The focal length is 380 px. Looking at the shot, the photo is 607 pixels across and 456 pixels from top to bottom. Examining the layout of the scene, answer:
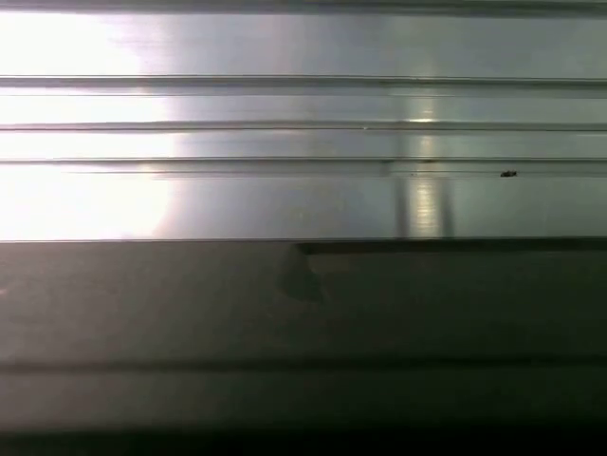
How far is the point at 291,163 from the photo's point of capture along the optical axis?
0.196m

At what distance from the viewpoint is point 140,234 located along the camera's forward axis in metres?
0.198

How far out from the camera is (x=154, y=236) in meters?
0.199

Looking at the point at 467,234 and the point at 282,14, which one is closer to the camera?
the point at 282,14

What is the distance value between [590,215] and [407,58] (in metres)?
0.132

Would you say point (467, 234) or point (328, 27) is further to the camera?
point (467, 234)

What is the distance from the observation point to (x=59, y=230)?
0.197 metres

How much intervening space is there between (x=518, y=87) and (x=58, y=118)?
0.762 ft

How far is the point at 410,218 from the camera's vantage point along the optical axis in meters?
0.202

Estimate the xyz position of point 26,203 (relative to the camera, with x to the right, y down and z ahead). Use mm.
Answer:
(-143, -15, 194)

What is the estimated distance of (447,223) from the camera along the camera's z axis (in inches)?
7.98

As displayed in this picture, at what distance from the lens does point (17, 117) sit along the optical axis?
18.5 centimetres

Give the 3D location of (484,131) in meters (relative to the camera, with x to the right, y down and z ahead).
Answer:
(0.095, -0.052, 0.195)

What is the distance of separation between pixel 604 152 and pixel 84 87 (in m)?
0.270

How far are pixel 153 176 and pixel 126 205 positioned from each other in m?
0.021

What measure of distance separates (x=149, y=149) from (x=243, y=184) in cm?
5.1

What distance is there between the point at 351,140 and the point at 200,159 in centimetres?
7.8

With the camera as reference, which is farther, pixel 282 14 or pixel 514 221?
pixel 514 221

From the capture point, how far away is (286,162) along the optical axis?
19.6cm

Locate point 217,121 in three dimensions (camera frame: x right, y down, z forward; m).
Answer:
(-0.042, -0.055, 0.188)

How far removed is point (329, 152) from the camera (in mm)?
195
